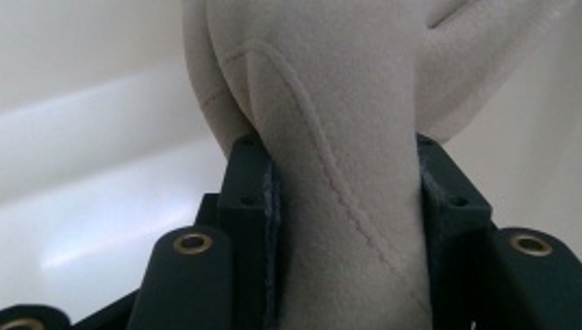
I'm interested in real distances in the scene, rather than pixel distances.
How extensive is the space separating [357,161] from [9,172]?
0.24m

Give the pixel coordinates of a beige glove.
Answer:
(342, 96)

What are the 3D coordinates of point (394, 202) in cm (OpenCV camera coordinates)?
(1.8, 0.7, 8.4)

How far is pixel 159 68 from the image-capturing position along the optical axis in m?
0.29

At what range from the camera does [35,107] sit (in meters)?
0.27

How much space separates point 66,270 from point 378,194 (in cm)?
21.2

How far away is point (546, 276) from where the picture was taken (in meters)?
0.07

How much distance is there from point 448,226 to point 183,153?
0.713 feet

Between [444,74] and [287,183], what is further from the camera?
[444,74]

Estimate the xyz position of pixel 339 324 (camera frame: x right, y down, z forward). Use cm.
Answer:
(0.8, 2.7, 8.1)

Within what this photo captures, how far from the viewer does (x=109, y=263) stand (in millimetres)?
248

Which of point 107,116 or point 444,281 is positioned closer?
point 444,281

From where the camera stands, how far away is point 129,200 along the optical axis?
262 millimetres

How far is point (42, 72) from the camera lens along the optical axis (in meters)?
0.27

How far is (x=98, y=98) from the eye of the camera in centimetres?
27.6

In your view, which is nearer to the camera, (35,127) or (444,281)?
(444,281)

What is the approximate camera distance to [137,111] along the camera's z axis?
0.911 ft
